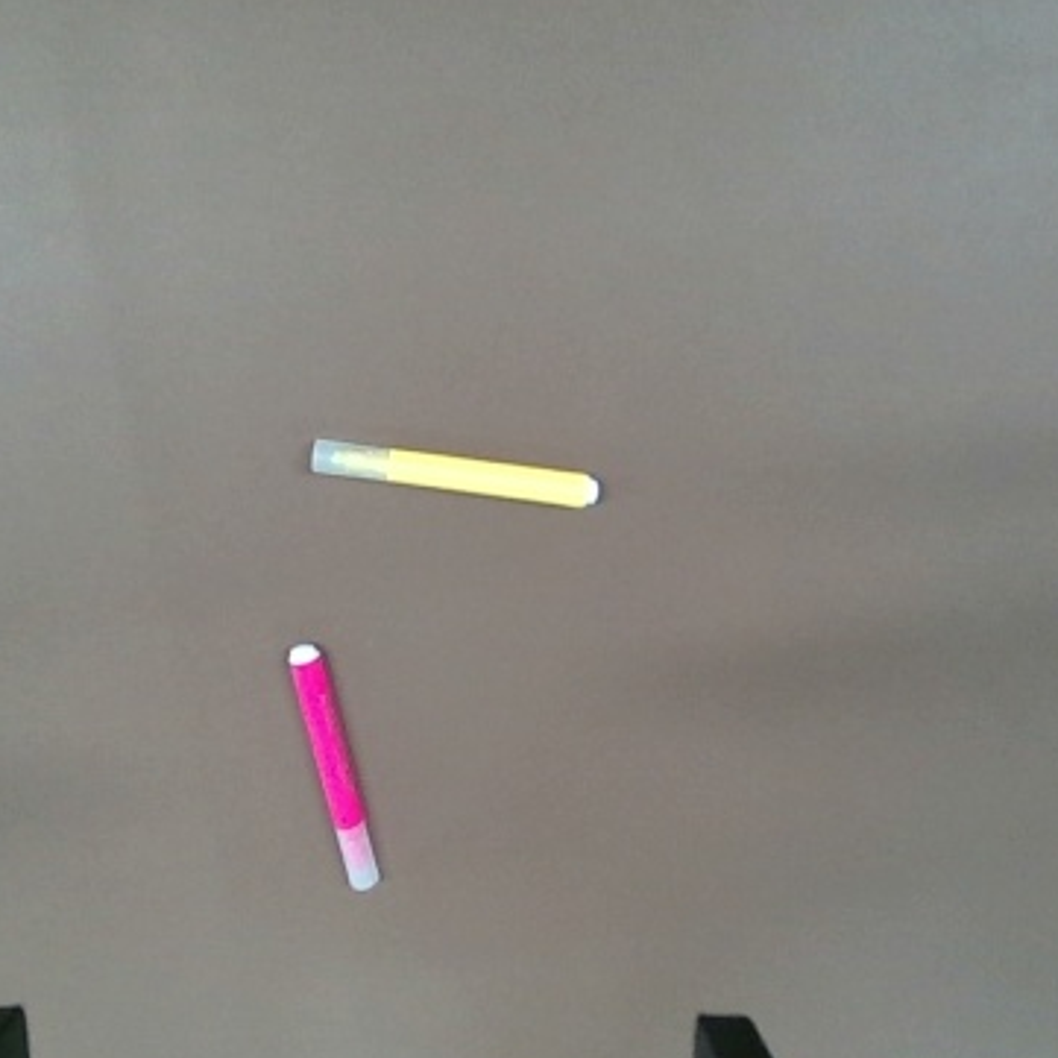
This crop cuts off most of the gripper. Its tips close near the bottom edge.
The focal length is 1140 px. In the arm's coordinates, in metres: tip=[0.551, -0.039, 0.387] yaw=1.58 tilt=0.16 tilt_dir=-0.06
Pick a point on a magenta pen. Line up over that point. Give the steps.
Magenta pen: pixel (315, 693)
Where the gripper would land: (426, 537)
Error right in the picture ≈ -0.057 m
Error up in the picture ≈ -0.077 m
Picture right, in the arm's axes = (cos(yaw), sin(yaw)) = (cos(1.58), sin(1.58)) = (-0.009, 1.000)
Picture up, in the arm's axes = (-sin(yaw), cos(yaw)) = (-1.000, -0.009)
Move = error right * picture right + error up * picture up = -0.057 * (-0.009, 1.000) + (-0.077) * (-1.000, -0.009) = (0.078, -0.056) m
New position = tip + move = (0.551, -0.039) + (0.078, -0.056) = (0.629, -0.095) m
Distance to move = sqrt(0.078^2 + (-0.056)^2) = 0.096 m
Lined up before the move (within 0.02 m)? 0.096 >= 0.02, so no
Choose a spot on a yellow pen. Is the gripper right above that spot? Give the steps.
Yellow pen: pixel (335, 458)
Where the gripper would land: (426, 537)
Error right in the picture ≈ -0.042 m
Error up in the picture ≈ 0.038 m
Picture right, in the arm's axes = (cos(yaw), sin(yaw)) = (cos(1.58), sin(1.58)) = (-0.009, 1.000)
Picture up, in the arm's axes = (-sin(yaw), cos(yaw)) = (-1.000, -0.009)
Move = error right * picture right + error up * picture up = -0.042 * (-0.009, 1.000) + 0.038 * (-1.000, -0.009) = (-0.038, -0.042) m
New position = tip + move = (0.551, -0.039) + (-0.038, -0.042) = (0.513, -0.081) m
Distance to move = sqrt((-0.038)^2 + (-0.042)^2) = 0.057 m
Lined up (within 0.02 m)? 0.057 >= 0.02, so no
